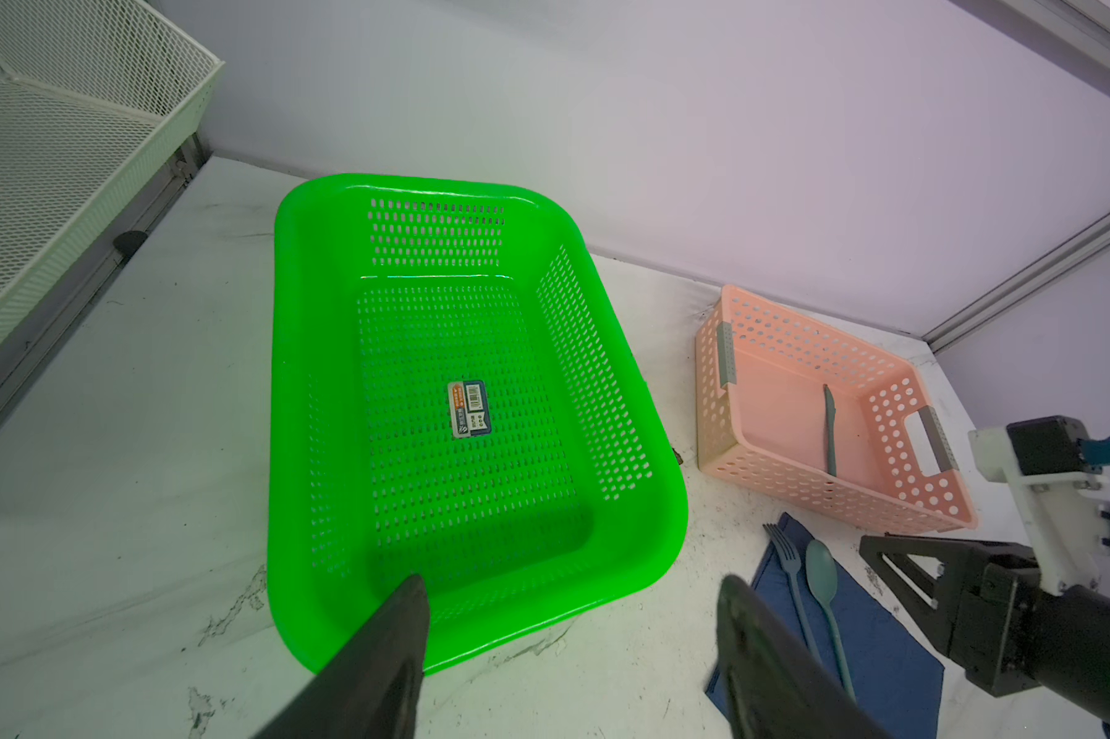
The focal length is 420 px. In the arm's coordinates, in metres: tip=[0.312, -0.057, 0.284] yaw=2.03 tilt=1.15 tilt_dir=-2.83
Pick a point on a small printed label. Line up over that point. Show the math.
Small printed label: at (469, 409)
Spot straight below the gripper: (451, 679)
Offset right in the image ≈ -0.017 m, ignoring height (the point only appears right of the landing spot because of the viewpoint)
Offset up in the image ≈ 0.195 m
Image right, in the arm's axes = (cos(yaw), sin(yaw)) = (cos(2.03), sin(2.03)) = (-0.443, 0.896)
Image up, in the arm's axes = (-sin(yaw), cos(yaw)) = (-0.896, -0.443)
Move = offset right × image right + offset up × image up = -0.017 × (-0.443, 0.896) + 0.195 × (-0.896, -0.443) = (-0.167, -0.102) m
Goal = tip + move = (0.312, -0.057) + (-0.167, -0.102) = (0.145, -0.159) m
Distance to move = √((-0.167)² + (-0.102)²) = 0.196 m
Already lined up (within 0.02 m)? 0.196 ≥ 0.02, so no
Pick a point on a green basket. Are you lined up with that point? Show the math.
Green basket: at (287, 357)
Spot straight below the gripper: (451, 679)
Offset right in the image ≈ -0.141 m
Offset up in the image ≈ 0.155 m
Image right, in the arm's axes = (cos(yaw), sin(yaw)) = (cos(2.03), sin(2.03)) = (-0.443, 0.896)
Image up, in the arm's axes = (-sin(yaw), cos(yaw)) = (-0.896, -0.443)
Move = offset right × image right + offset up × image up = -0.141 × (-0.443, 0.896) + 0.155 × (-0.896, -0.443) = (-0.076, -0.195) m
Goal = tip + move = (0.312, -0.057) + (-0.076, -0.195) = (0.236, -0.252) m
Distance to move = √((-0.076)² + (-0.195)²) = 0.209 m
Lined up (within 0.02 m)? 0.209 ≥ 0.02, so no
